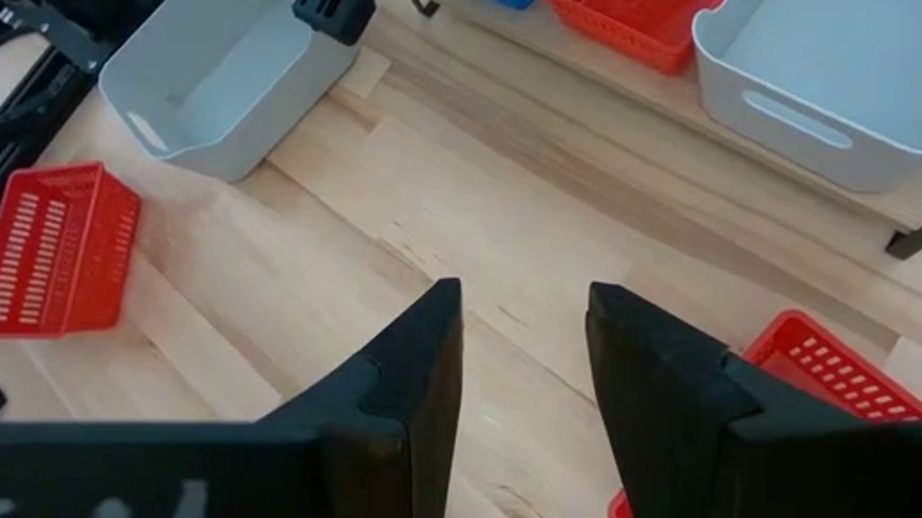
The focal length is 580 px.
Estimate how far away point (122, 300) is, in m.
0.53
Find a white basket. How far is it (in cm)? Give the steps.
Pixel: (224, 68)
Endpoints: (165, 2), (292, 123)
Apparent size = √((292 - 165)² + (123 - 2)²) = 175 px
Real size ≈ 15.7 cm
Distance = focal length · real size / apparent size = 580 · 15.7 / 175 = 52.0 cm
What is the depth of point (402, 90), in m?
0.50
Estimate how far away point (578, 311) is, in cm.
40.2
